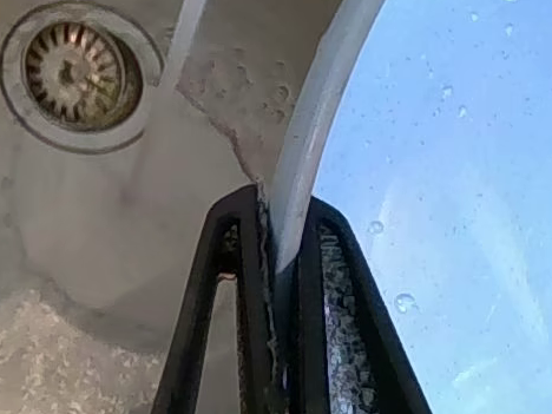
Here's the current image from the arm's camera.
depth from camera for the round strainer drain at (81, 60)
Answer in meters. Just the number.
0.550
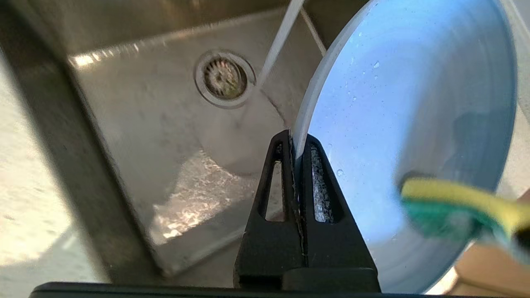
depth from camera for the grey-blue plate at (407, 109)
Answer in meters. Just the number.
0.177
